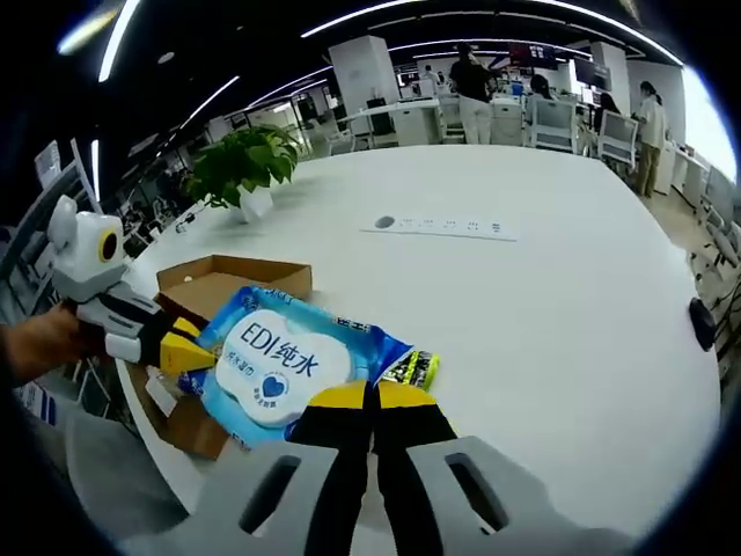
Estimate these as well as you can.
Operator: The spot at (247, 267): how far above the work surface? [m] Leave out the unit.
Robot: 0.037
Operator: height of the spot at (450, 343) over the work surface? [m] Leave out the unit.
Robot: 0.000
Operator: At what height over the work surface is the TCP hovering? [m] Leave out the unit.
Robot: 0.117
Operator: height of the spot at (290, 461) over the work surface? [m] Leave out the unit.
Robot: 0.177
